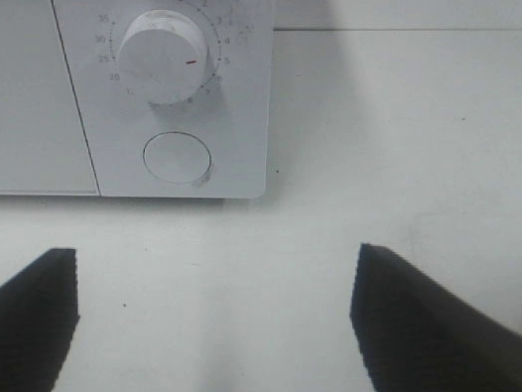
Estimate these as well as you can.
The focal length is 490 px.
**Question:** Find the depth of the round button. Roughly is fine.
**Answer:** about 26 centimetres

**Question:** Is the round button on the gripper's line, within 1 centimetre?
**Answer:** no

